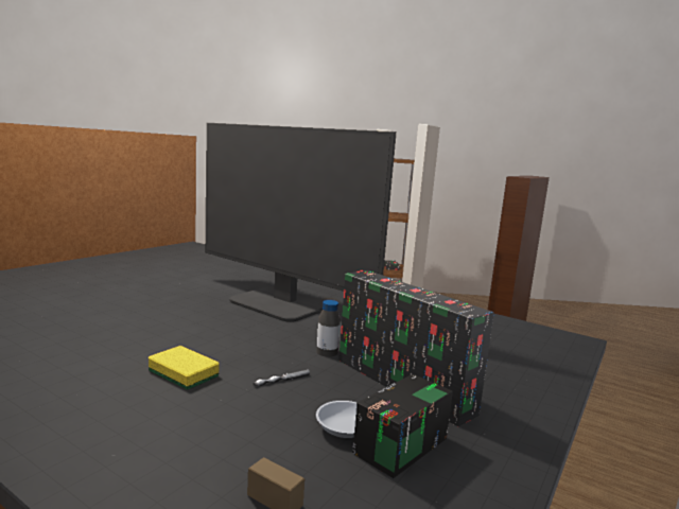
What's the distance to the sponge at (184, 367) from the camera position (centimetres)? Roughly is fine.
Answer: 83 cm
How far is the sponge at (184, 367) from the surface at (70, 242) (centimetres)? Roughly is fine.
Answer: 93 cm
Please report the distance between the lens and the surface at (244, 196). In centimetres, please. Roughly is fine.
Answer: 128 cm
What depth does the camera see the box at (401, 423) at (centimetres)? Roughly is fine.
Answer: 61 cm
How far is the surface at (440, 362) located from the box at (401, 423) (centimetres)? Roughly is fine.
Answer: 18 cm
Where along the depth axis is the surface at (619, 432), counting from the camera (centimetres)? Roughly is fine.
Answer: 225 cm
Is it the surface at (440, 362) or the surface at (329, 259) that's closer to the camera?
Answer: the surface at (440, 362)
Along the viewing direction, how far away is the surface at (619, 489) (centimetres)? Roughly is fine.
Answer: 185 cm
